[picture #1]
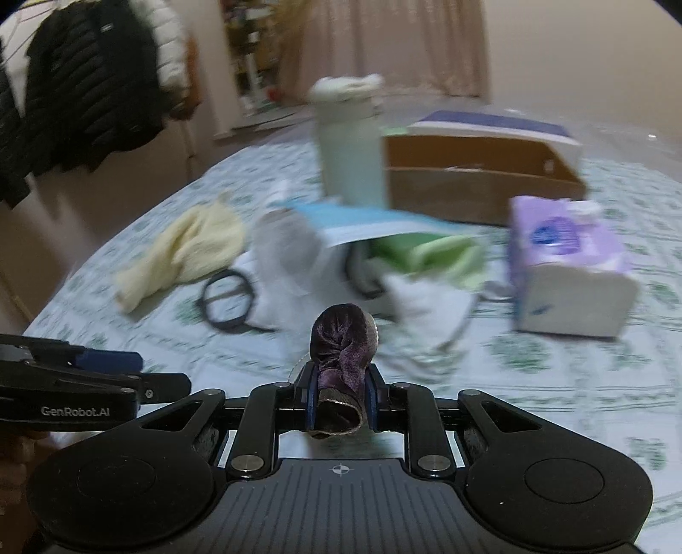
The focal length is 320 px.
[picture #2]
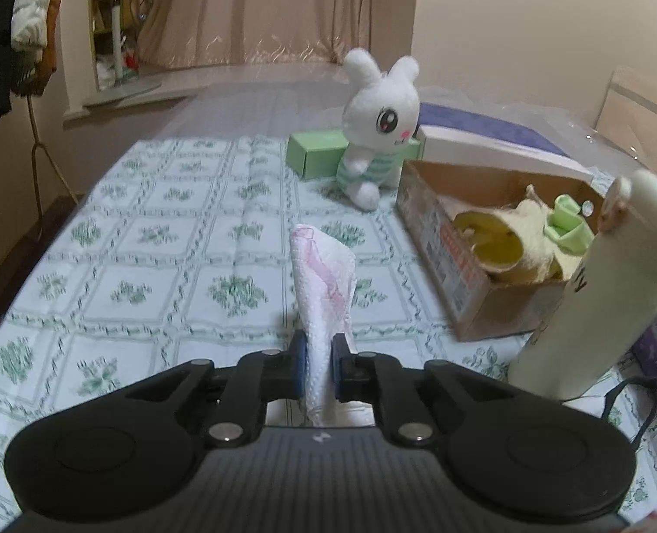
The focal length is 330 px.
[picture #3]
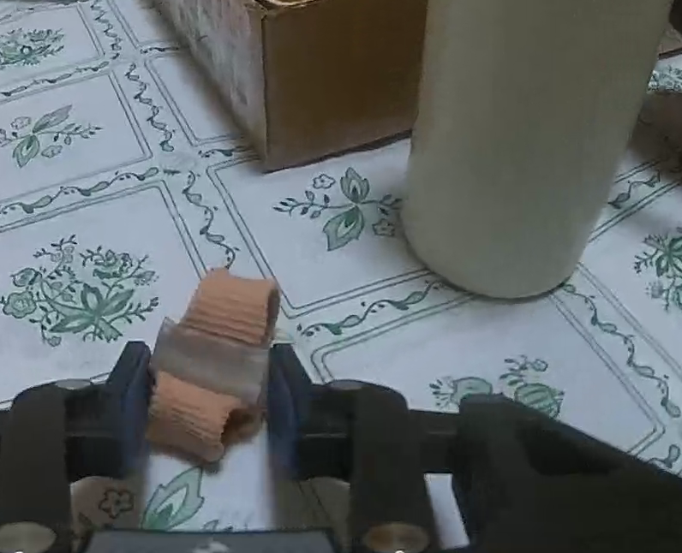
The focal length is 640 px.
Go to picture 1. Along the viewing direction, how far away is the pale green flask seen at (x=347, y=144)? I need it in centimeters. 26.6 cm or so.
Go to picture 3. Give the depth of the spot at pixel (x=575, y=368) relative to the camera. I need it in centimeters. The depth is 18.3 cm.
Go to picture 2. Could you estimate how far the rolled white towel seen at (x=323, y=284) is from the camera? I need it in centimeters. Depth: 16.0 cm.
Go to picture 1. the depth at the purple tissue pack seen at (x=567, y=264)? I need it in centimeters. Maybe 17.5 cm.
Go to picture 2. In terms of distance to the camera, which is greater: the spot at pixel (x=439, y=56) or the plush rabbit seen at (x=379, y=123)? It would be the spot at pixel (x=439, y=56).
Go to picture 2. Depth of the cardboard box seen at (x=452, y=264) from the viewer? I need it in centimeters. It's 25.8 cm away.
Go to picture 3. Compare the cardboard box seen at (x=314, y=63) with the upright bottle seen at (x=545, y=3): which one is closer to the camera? Going with the upright bottle.
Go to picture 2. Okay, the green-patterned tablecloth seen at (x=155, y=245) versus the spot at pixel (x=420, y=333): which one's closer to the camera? The closer one is the spot at pixel (x=420, y=333).
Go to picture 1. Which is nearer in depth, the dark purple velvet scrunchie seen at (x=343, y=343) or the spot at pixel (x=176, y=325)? The dark purple velvet scrunchie seen at (x=343, y=343) is in front.
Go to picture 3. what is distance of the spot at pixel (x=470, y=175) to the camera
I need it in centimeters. Estimated at 17.4 cm.
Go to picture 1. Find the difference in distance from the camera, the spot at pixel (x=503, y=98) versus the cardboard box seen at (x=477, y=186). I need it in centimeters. 73.3 cm more distance.
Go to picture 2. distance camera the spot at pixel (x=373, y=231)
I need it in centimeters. Looks like 34.9 cm.
